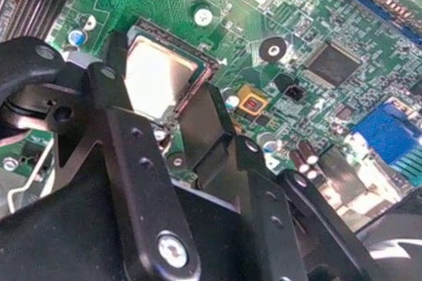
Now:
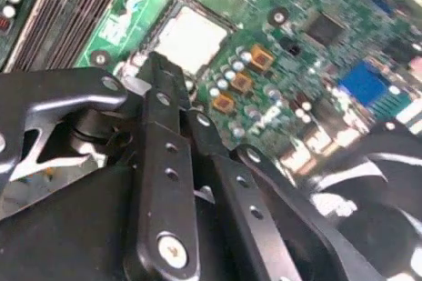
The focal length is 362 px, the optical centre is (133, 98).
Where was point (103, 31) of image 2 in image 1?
hidden
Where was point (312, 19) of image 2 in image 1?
[317, 52]
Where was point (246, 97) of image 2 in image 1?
hidden
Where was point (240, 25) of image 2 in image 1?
[223, 61]
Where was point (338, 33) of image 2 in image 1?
[352, 69]
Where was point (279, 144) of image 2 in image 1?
hidden
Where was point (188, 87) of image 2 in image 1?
[159, 138]
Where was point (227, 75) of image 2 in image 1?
hidden
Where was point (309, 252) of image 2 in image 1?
on the gripper
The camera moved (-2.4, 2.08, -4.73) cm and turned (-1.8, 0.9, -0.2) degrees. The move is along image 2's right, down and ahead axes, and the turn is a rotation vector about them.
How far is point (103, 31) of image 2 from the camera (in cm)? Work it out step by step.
Match in image 1: hidden, so can't triangulate
Depth by eye ≈ 20.6 cm
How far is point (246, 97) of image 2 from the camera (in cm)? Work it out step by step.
Match in image 1: hidden, so can't triangulate
Depth by eye ≈ 23.7 cm
